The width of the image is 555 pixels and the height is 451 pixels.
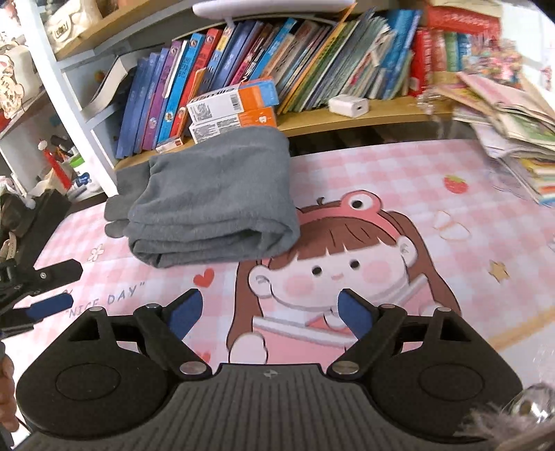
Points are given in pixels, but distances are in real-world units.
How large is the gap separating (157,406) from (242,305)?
0.20 m

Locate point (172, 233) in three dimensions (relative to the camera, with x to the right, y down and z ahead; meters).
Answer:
(-0.094, 0.003, 0.243)

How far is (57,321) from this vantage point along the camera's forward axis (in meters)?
0.27

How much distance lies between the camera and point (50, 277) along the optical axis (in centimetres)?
13.5

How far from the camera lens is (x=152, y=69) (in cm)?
37.0

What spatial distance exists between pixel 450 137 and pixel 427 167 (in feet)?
0.43

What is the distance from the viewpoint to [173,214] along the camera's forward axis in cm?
24.5

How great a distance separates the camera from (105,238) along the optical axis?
37.5 cm

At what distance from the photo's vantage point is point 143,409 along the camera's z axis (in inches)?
1.53

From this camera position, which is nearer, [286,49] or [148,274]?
[148,274]

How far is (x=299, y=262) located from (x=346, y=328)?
0.08 meters

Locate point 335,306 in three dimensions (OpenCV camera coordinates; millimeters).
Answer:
(57, 65, 210)

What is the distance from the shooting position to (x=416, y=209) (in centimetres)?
26.0

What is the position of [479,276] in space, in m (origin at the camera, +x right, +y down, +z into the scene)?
(0.200, 0.044, 0.182)

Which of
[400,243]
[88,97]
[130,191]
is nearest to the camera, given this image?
[400,243]

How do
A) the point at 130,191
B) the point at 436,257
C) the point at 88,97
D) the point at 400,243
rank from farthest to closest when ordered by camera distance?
1. the point at 88,97
2. the point at 130,191
3. the point at 400,243
4. the point at 436,257

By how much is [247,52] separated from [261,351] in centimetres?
43.3

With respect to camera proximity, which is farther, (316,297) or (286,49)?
(286,49)

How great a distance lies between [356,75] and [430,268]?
0.35 m

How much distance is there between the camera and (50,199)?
471mm

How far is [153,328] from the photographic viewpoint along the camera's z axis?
73 mm

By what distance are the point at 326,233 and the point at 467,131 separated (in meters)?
0.34

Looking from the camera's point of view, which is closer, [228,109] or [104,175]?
[228,109]
